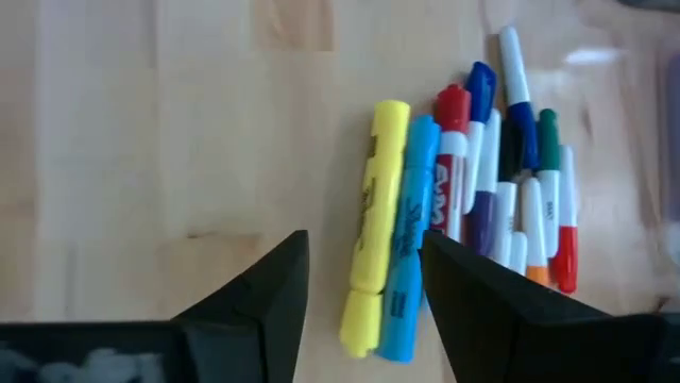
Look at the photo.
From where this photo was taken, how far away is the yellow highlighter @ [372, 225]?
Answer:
about 15.9 centimeters
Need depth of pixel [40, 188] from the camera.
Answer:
about 14.2 centimeters
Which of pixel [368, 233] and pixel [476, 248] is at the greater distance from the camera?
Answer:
pixel [476, 248]
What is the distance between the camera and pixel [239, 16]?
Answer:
about 17.3 centimeters
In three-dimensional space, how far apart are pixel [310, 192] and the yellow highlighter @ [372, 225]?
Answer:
about 3.4 centimeters
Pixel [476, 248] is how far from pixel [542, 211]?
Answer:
about 4.8 centimeters
